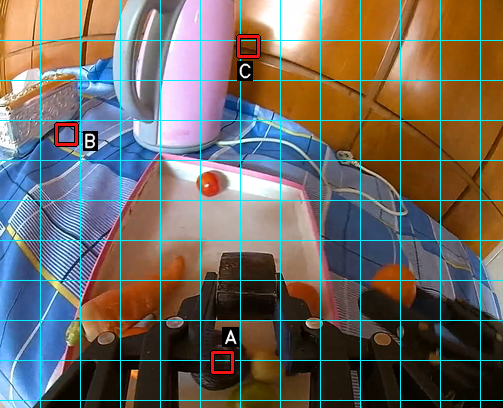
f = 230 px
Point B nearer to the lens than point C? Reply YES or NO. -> YES
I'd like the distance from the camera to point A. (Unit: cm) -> 11.8
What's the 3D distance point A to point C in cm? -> 50.6
